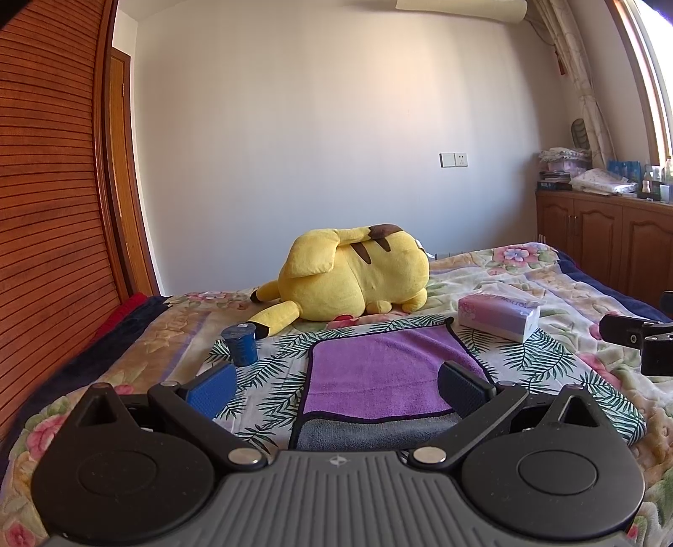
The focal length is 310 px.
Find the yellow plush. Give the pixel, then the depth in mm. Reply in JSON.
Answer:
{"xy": [358, 274], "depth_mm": 762}

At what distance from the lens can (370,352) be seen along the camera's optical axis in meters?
0.554

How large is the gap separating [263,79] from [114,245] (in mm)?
1323

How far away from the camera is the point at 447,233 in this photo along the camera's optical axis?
1.772 m

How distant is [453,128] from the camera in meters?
1.576

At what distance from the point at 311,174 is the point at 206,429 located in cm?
174.2

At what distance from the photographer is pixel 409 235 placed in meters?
0.792

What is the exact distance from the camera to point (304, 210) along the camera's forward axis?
172.8 cm

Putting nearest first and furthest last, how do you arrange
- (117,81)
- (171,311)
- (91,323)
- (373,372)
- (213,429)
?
(213,429), (373,372), (91,323), (171,311), (117,81)

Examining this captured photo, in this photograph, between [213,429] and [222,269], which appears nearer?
[213,429]

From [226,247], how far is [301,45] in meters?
1.320

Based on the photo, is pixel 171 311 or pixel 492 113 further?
pixel 492 113

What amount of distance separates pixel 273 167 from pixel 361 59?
0.842 metres

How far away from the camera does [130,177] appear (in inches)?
59.13

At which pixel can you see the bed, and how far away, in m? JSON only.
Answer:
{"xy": [561, 294], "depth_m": 0.698}

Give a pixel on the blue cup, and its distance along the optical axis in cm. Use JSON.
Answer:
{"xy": [241, 346], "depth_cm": 54.6}

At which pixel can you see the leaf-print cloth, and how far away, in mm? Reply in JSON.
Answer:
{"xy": [274, 391], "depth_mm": 471}

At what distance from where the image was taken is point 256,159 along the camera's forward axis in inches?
64.00

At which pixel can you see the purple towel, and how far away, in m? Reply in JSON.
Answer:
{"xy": [381, 370], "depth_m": 0.494}

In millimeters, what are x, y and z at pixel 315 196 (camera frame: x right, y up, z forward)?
(-140, 536, 1704)

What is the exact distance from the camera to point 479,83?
1.471 metres

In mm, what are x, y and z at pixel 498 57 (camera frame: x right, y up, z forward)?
(1020, 1511, 1398)
